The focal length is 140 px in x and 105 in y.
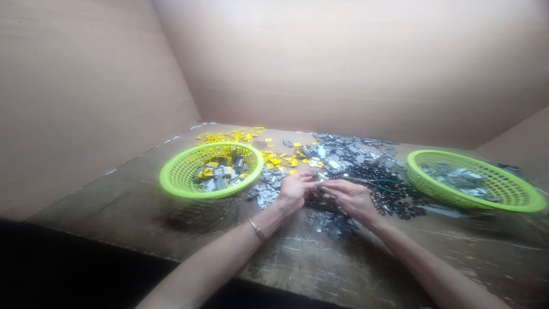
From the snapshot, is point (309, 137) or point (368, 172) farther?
point (309, 137)

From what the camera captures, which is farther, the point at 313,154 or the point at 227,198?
the point at 313,154

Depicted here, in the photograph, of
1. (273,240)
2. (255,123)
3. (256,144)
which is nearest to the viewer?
(273,240)

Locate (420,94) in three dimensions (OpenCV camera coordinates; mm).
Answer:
(593, -323, 546)

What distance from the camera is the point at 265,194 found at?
0.356 meters

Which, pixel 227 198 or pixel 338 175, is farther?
pixel 338 175

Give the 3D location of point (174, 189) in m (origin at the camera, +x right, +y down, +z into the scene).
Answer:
(-0.193, 0.090, 0.288)

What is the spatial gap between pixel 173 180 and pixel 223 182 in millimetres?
104

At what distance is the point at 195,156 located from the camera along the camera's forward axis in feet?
1.341

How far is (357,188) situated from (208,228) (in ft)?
1.003

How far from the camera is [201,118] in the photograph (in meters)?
0.711

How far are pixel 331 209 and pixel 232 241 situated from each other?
0.216 m

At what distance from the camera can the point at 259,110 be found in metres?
0.640

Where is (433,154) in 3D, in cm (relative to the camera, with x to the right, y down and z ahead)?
(49.5, 0.0, 42.7)

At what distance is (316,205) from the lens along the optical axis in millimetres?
336

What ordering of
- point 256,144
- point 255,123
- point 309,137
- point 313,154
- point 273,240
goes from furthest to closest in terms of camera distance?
1. point 255,123
2. point 309,137
3. point 256,144
4. point 313,154
5. point 273,240

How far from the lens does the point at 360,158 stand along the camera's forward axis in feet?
1.490

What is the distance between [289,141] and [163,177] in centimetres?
41.7

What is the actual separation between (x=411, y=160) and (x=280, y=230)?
0.401 m

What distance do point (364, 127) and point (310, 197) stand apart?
0.480 meters

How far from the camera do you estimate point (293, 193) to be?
0.268 m

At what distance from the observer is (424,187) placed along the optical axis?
34.9 cm

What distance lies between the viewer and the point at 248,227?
241mm
